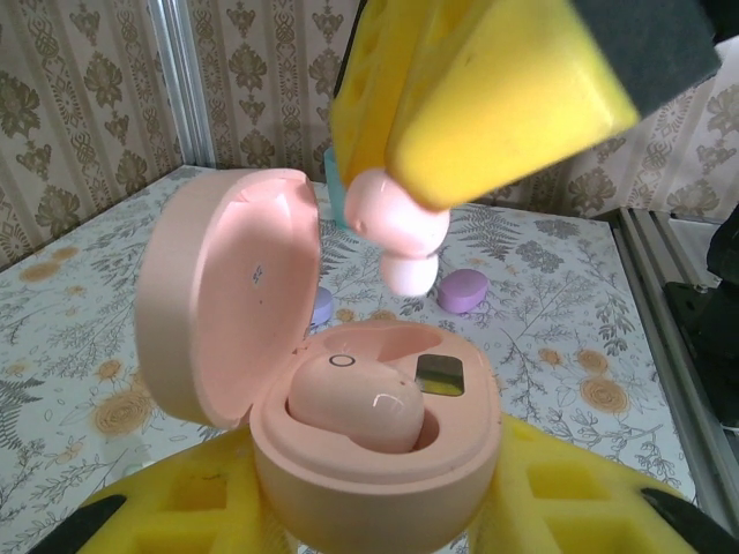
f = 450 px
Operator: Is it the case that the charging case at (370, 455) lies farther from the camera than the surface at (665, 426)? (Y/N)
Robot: N
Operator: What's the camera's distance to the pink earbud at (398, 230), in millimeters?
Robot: 81
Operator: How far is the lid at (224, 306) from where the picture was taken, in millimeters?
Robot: 74
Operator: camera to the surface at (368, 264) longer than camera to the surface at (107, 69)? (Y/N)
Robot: N
